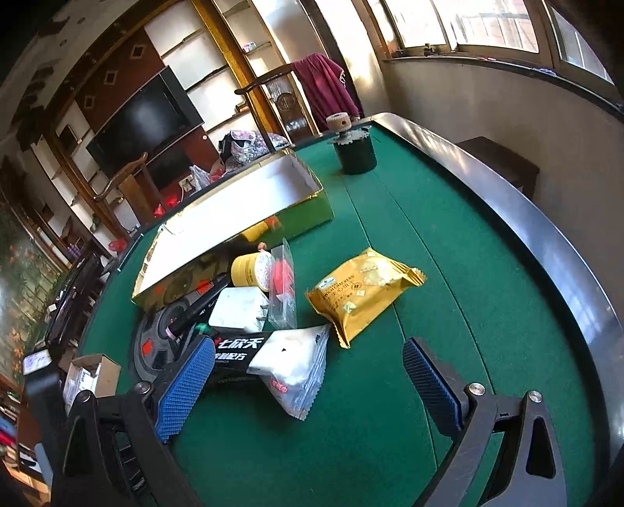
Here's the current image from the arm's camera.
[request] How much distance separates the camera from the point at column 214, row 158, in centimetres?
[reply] 196.4
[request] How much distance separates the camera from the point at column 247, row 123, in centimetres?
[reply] 180.9
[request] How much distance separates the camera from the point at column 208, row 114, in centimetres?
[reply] 167.5
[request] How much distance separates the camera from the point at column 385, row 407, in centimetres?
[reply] 13.5
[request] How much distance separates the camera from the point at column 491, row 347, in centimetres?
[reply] 12.6
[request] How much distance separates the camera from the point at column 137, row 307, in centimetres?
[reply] 35.2
